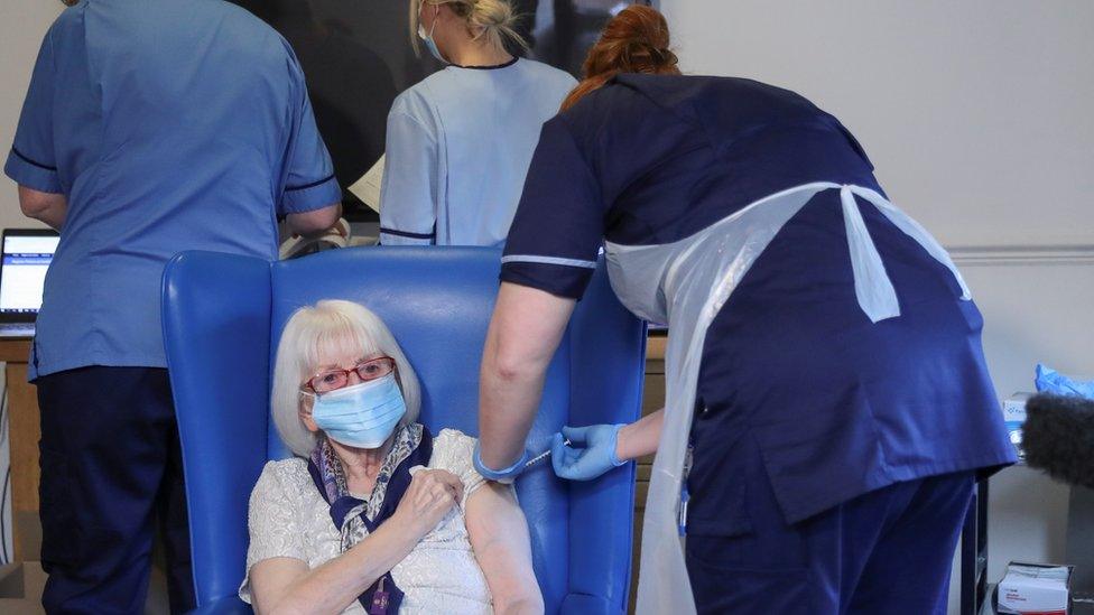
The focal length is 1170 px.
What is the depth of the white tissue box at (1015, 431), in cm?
228.3
